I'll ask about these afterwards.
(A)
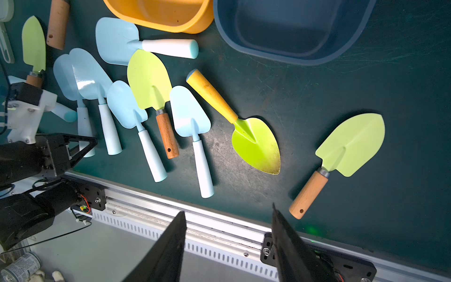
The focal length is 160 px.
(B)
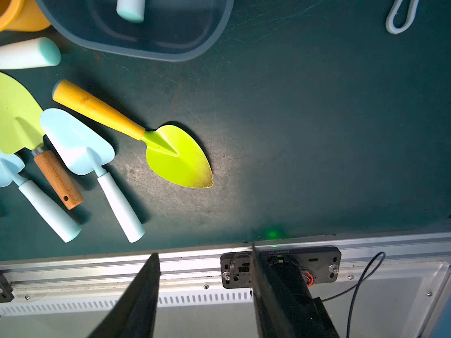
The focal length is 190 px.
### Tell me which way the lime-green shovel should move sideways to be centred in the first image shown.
Left

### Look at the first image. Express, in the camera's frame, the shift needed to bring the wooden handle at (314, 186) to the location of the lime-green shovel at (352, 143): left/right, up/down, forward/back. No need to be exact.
Right by 5 cm, up by 7 cm, back by 1 cm

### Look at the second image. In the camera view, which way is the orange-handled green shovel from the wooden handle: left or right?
Right

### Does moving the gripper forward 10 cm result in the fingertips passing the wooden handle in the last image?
No

